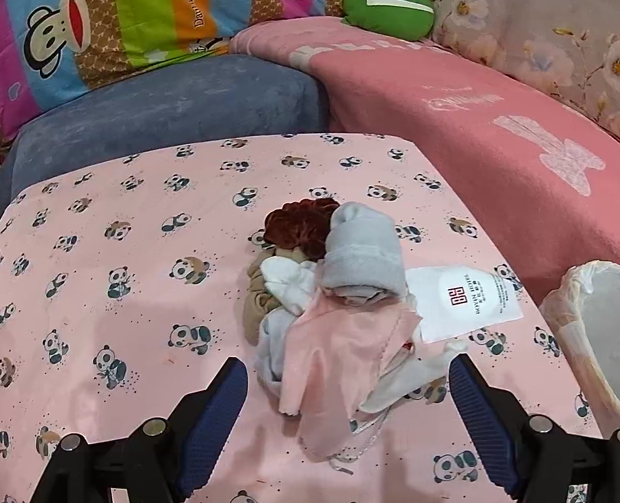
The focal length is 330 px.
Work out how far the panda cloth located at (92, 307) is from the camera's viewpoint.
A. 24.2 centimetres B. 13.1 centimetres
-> A.
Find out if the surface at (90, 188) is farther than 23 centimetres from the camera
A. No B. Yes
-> B.
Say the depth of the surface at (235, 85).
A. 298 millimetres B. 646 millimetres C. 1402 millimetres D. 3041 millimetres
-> B.
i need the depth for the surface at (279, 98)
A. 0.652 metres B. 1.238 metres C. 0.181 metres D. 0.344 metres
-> A.
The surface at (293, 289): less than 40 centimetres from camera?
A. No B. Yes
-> B.
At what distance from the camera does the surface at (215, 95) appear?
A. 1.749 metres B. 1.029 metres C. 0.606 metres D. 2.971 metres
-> C.
